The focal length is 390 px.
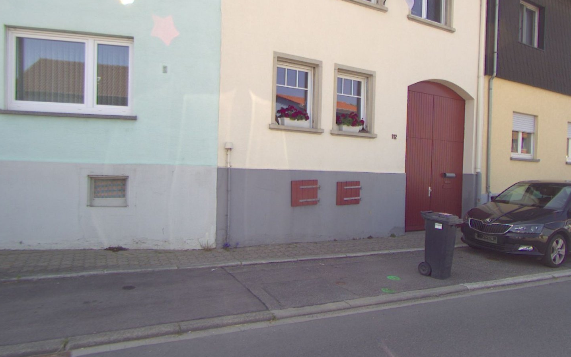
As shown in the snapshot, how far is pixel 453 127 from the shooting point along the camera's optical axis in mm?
10849

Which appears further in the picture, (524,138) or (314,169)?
(524,138)

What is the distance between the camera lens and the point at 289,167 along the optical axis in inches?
303

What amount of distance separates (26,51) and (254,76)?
3978 mm

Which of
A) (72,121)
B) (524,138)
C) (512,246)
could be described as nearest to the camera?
(72,121)

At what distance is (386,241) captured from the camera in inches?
304

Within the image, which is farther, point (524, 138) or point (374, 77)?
point (524, 138)

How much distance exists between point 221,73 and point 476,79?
737cm

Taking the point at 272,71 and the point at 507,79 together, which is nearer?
the point at 272,71

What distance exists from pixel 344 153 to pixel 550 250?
4106 mm

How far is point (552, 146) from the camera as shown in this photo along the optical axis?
43.5 ft

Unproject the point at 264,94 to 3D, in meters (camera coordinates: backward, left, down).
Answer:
(-7.44, 0.41, -1.55)

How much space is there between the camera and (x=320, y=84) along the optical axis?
318 inches

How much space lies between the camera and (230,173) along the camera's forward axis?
7.13 metres

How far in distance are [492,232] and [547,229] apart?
891 millimetres

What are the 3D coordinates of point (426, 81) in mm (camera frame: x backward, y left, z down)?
(-10159, -3605, -2393)

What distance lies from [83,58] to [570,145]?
1582 cm

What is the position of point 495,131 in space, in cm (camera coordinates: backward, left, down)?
(-1141, -601, -131)

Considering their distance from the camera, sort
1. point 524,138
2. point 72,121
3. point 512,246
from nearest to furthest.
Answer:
point 72,121
point 512,246
point 524,138

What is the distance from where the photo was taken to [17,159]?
616 cm

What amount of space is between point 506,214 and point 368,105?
345cm

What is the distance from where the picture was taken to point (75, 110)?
6399 mm

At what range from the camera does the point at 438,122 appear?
10514 mm
